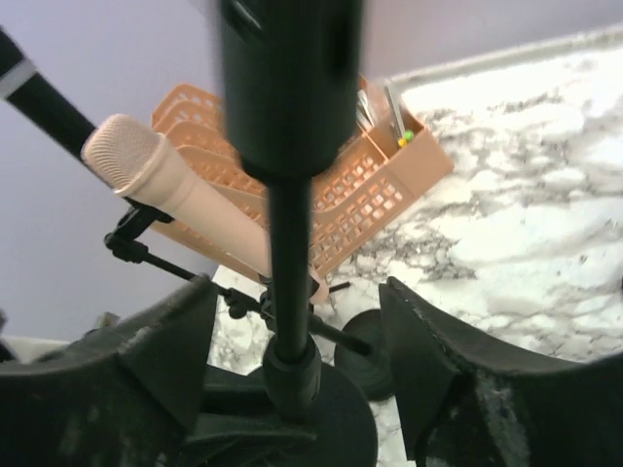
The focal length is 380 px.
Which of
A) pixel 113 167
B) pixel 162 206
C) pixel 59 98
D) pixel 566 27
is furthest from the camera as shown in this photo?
pixel 566 27

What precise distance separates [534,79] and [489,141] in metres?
0.105

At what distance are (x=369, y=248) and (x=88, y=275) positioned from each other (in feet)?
1.725

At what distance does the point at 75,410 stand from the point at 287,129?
0.057 m

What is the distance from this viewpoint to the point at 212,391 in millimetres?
202

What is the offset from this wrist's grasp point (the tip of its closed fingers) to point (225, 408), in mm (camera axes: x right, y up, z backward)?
(-43, -75, -59)

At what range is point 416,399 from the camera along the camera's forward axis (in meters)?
0.100

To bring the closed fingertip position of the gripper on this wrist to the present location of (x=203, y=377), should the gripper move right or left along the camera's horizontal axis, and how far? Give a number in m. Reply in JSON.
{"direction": "left", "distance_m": 0.031}

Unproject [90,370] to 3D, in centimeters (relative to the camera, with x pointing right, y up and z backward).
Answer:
(-3.9, -2.3, -6.5)

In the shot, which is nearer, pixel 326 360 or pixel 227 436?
pixel 227 436

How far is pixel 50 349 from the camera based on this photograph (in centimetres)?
19.9

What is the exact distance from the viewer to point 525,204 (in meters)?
0.440

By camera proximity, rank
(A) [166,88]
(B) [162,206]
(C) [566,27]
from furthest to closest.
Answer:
(A) [166,88] → (C) [566,27] → (B) [162,206]

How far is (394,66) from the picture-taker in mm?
711

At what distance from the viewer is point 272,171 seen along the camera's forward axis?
0.068m

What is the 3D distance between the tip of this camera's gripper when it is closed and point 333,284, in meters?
0.432

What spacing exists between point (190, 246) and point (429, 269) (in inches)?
12.11

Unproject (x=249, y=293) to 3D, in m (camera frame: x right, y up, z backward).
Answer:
(-0.120, -0.106, -0.709)

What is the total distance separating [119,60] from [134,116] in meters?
0.101

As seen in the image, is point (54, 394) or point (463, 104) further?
point (463, 104)

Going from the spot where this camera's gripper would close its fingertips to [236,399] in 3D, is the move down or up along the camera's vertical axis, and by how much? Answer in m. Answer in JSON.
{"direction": "down", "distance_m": 0.069}

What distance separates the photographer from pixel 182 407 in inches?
4.20

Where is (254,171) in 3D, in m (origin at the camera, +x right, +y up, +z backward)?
(-0.011, 0.012, -0.071)

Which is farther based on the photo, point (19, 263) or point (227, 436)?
point (19, 263)

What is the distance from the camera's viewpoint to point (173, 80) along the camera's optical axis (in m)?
0.775

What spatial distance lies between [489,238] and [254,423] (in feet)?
1.179

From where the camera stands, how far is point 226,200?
290mm
